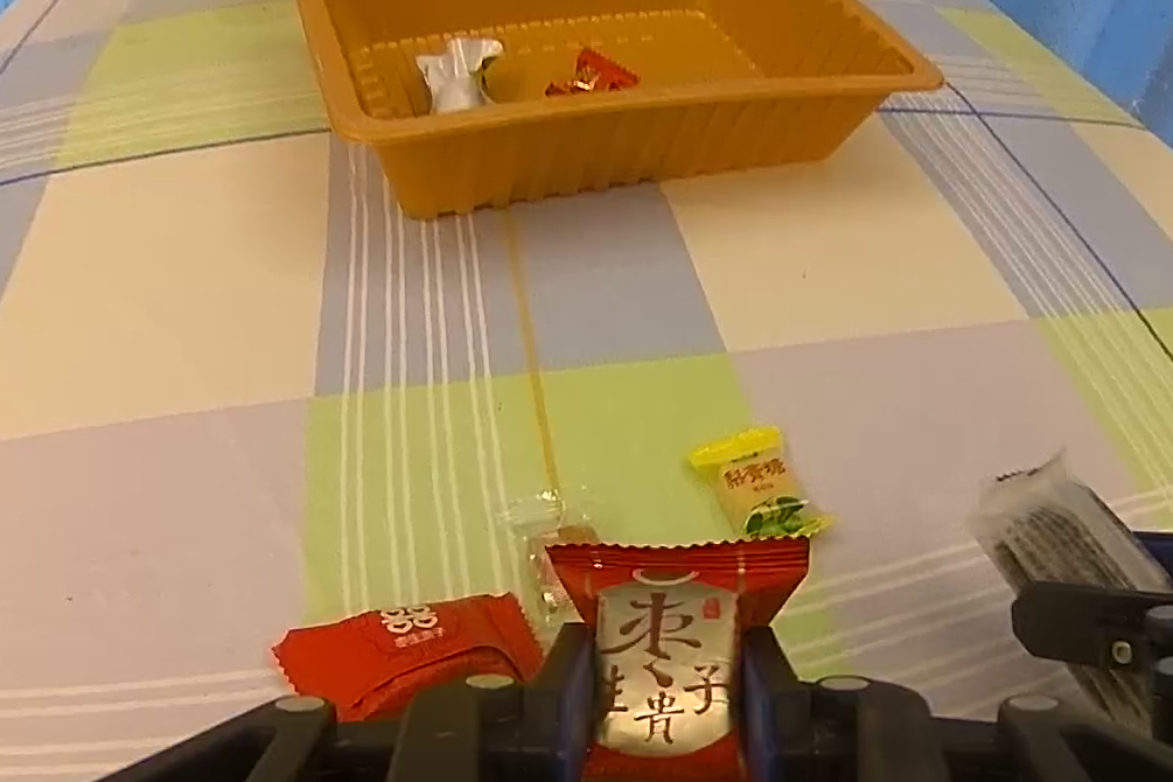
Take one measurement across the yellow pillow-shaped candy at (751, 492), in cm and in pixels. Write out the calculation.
Physical size ≈ 2.6 cm
Edges: (720, 510), (792, 471)
Size in pixels = sqrt((792 - 720)^2 + (510 - 471)^2) = 82 px
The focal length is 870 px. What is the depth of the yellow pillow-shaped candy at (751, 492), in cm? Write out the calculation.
Depth = focal length * physical size / size in pixels = 870 * 2.6 / 82 = 27.6 cm
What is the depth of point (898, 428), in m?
0.31
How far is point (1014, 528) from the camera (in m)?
0.21
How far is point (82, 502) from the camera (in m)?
0.23
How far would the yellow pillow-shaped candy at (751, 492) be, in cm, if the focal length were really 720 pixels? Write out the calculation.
Depth = focal length * physical size / size in pixels = 720 * 2.6 / 82 = 22.8 cm
